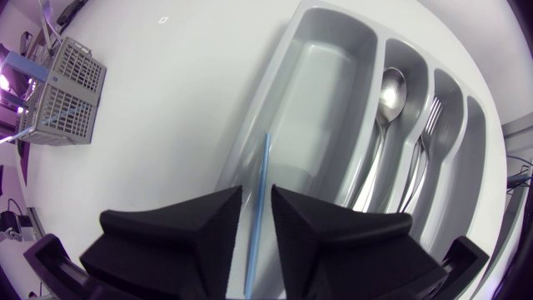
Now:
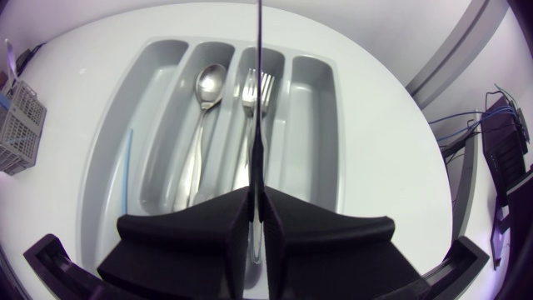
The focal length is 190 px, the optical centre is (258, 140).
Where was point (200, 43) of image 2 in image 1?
[389, 38]
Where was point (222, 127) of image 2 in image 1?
[406, 162]
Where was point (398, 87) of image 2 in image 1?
[498, 130]
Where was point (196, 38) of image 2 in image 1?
[381, 27]
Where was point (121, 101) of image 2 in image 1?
[274, 91]
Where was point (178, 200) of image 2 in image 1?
hidden
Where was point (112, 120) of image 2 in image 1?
[261, 122]
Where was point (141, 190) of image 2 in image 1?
hidden
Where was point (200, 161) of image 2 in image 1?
[371, 193]
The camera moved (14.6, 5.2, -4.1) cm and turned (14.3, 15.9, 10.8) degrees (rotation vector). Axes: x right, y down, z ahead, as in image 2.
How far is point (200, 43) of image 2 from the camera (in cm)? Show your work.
In image 1: (389, 38)
Lens distortion: too large to triangulate
Estimated depth: about 22.4 cm
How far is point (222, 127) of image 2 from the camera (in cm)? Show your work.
In image 1: (406, 162)
Lens distortion: too large to triangulate
Estimated depth: about 21.2 cm
